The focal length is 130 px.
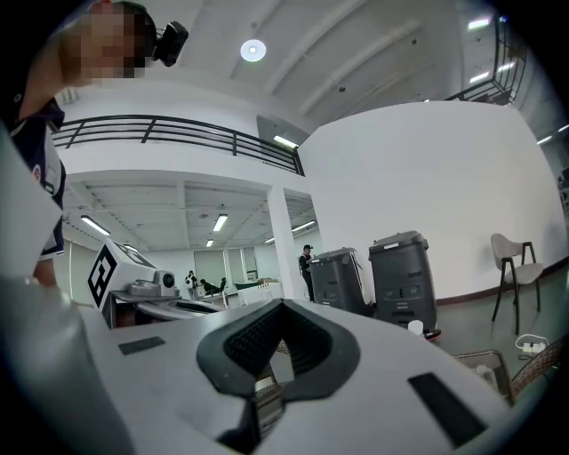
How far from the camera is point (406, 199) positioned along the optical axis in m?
1.391

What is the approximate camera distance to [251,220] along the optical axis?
3903 mm

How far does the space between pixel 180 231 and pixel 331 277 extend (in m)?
4.075

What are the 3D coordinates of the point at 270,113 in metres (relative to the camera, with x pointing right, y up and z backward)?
(-0.375, 3.186, -2.924)

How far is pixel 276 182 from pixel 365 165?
57.84 inches

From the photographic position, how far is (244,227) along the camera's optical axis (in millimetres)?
4263

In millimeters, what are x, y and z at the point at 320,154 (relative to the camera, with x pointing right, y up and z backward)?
(711, 1538, -2408)

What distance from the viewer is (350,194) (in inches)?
79.32

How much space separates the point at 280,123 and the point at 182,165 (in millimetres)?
3207

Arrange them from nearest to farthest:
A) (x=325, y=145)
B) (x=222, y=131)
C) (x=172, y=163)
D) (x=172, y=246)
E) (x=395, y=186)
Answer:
1. (x=172, y=163)
2. (x=395, y=186)
3. (x=222, y=131)
4. (x=325, y=145)
5. (x=172, y=246)

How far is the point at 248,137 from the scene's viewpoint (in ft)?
7.475

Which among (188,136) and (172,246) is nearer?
(188,136)

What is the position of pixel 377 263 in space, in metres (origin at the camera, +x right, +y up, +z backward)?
(0.890, -0.307, -1.127)

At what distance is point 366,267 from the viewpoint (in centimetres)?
177.7

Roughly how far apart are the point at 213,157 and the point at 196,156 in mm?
243

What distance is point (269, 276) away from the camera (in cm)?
578.9

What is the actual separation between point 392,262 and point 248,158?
259.7cm

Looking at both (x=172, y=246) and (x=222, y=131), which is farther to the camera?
(x=172, y=246)

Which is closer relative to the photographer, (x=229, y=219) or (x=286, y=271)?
(x=286, y=271)

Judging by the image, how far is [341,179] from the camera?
83.18 inches

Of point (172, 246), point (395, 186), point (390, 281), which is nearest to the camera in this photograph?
point (390, 281)

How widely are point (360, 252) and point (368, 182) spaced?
108.1cm

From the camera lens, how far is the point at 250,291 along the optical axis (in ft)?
12.772
